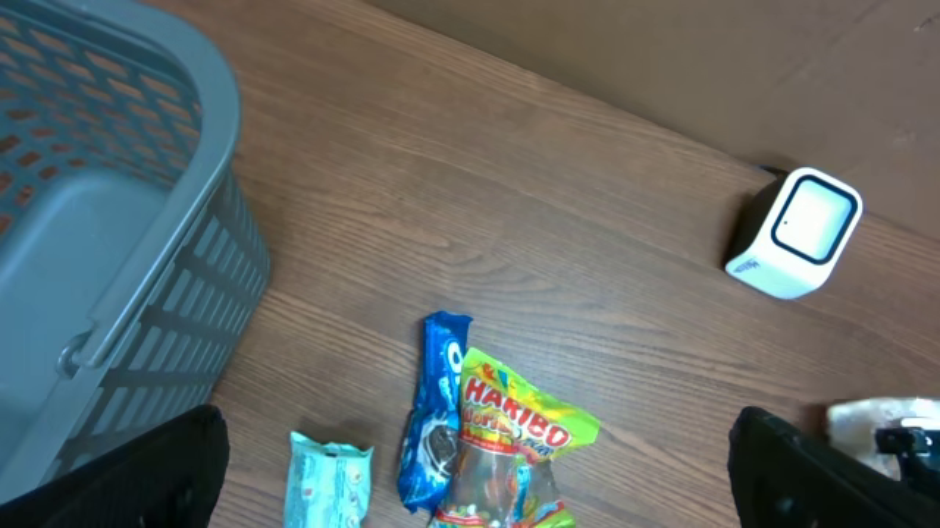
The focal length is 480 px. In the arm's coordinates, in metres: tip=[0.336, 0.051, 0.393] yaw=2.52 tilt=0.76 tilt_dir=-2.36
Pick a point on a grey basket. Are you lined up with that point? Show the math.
Grey basket: pixel (135, 264)
Going straight down, the gripper lands at: (408, 414)
Offset right in the picture ≈ -0.137 m
Offset up in the picture ≈ 0.068 m
Picture right, in the arm's axes = (cos(yaw), sin(yaw)) = (cos(2.52), sin(2.52)) = (-0.813, 0.582)
Picture up, in the arm's axes = (-sin(yaw), cos(yaw)) = (-0.582, -0.813)
Move = offset right * picture right + offset up * picture up = -0.137 * (-0.813, 0.582) + 0.068 * (-0.582, -0.813) = (0.072, -0.135) m
Target = tip + move = (0.336, 0.051) + (0.072, -0.135) = (0.408, -0.084) m
Distance to move = sqrt(0.072^2 + (-0.135)^2) = 0.153 m
Lined up (within 0.02 m)? 0.153 >= 0.02, so no
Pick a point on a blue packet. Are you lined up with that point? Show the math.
Blue packet: pixel (429, 448)
Going straight down, the gripper lands at: (408, 414)
Offset right in the picture ≈ 0.020 m
Offset up in the picture ≈ -0.030 m
Picture right, in the arm's axes = (cos(yaw), sin(yaw)) = (cos(2.52), sin(2.52)) = (-0.813, 0.582)
Picture up, in the arm's axes = (-sin(yaw), cos(yaw)) = (-0.582, -0.813)
Move = offset right * picture right + offset up * picture up = 0.020 * (-0.813, 0.582) + (-0.030) * (-0.582, -0.813) = (0.001, 0.036) m
Target = tip + move = (0.336, 0.051) + (0.001, 0.036) = (0.337, 0.087) m
Distance to move = sqrt(0.001^2 + 0.036^2) = 0.036 m
Lined up (within 0.02 m)? 0.036 >= 0.02, so no
